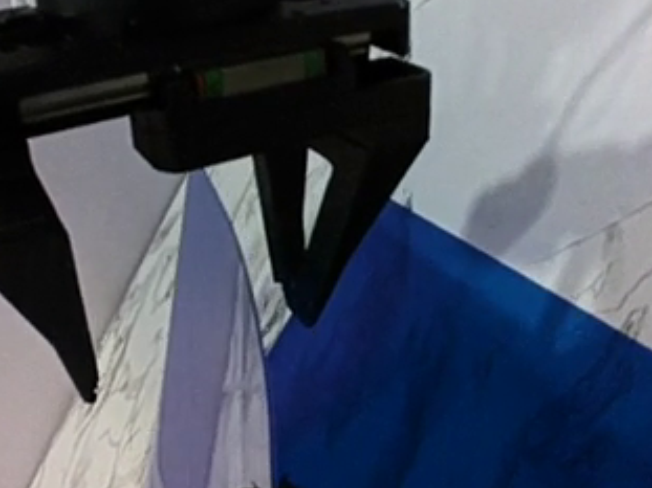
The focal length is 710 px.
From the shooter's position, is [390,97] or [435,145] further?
[435,145]

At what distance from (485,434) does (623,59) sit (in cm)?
15.6

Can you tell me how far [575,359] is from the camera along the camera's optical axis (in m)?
0.23

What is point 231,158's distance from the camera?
144 millimetres

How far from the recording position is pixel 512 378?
25.4 centimetres

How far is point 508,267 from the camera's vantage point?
0.28 metres

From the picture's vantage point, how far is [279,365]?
0.39 m

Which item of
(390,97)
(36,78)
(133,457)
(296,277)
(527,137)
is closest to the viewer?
(36,78)

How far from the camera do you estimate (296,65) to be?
0.14 meters

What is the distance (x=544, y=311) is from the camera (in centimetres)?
25.4

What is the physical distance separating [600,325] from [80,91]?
18.2cm

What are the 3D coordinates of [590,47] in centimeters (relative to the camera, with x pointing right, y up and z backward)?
(11.5, 8.2, -28.5)

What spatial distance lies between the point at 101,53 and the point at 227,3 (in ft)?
0.09

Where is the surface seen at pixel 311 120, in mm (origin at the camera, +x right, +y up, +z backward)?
(-3, 26, -149)

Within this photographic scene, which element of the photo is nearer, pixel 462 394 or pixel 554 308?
pixel 554 308

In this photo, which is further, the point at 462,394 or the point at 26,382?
the point at 26,382

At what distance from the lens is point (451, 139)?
34.8 centimetres

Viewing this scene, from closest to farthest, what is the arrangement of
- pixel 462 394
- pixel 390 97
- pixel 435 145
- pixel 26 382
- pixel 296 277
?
pixel 390 97 → pixel 296 277 → pixel 462 394 → pixel 435 145 → pixel 26 382

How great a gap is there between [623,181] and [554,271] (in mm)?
42

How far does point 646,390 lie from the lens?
0.20 m

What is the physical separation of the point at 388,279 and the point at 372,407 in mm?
65

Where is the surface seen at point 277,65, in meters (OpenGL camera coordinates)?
(-0.010, 0.035, -0.139)

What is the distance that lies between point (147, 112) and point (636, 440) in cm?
16.8
